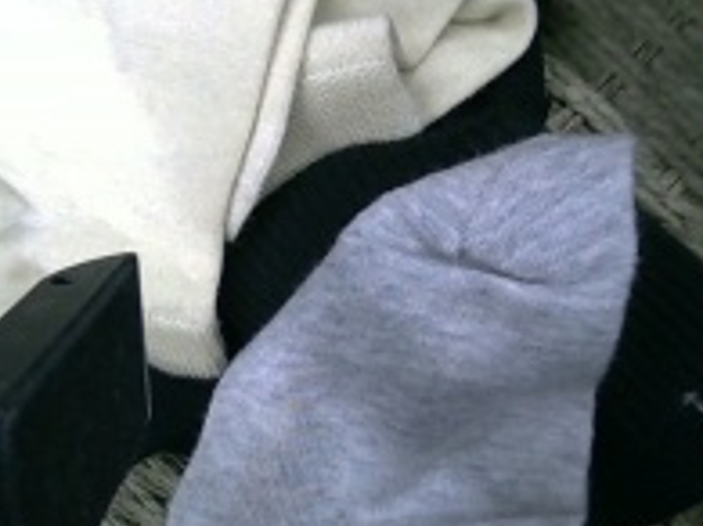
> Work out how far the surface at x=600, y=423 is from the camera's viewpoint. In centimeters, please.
roughly 15.5 centimeters
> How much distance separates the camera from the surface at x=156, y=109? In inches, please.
roughly 5.8 inches
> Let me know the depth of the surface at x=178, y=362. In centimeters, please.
roughly 15.9 centimeters
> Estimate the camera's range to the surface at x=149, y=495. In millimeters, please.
roughly 193 millimeters
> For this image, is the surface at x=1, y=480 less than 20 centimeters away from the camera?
yes
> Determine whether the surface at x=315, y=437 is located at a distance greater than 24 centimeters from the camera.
no
